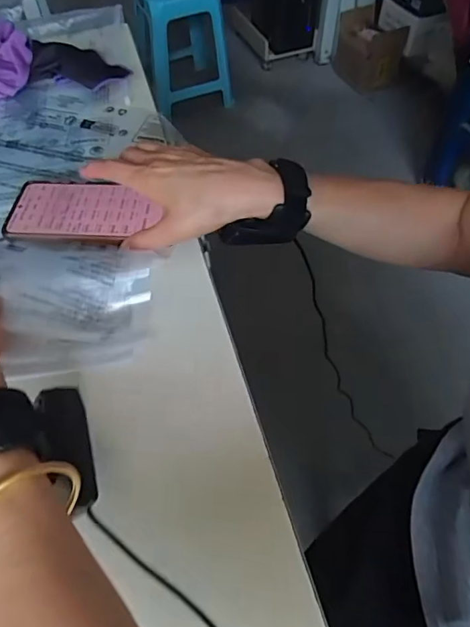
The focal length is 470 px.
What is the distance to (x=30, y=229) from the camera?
0.404m

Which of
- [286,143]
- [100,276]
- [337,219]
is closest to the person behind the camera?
[100,276]

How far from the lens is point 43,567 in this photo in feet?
0.627

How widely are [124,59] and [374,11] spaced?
1707 millimetres

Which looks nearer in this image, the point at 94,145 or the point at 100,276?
the point at 100,276

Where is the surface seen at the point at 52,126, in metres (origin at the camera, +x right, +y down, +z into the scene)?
(-0.217, -0.223, 0.522)

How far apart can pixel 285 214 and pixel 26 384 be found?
0.804 feet

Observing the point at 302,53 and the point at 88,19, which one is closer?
the point at 88,19

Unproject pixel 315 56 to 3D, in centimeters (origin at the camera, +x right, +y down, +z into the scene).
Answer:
(34.4, -111.1, 198.6)

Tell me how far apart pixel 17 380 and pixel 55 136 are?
30.8cm

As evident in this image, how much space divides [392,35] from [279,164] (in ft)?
5.542

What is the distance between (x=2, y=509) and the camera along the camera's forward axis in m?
0.199

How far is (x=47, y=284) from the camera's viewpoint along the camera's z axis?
35.9cm

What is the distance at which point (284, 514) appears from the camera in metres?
0.301

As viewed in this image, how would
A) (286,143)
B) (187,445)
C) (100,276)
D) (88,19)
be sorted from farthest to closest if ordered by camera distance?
1. (286,143)
2. (88,19)
3. (100,276)
4. (187,445)

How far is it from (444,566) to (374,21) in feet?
6.798

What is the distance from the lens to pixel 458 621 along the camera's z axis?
1.210 feet

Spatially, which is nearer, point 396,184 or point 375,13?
point 396,184

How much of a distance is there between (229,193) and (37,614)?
29.3 cm

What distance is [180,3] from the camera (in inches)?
59.21

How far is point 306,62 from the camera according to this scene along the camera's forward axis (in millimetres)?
1997

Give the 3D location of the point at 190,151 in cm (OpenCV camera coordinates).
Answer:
(-3.9, -14.1, 39.6)

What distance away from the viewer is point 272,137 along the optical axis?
180.6 centimetres
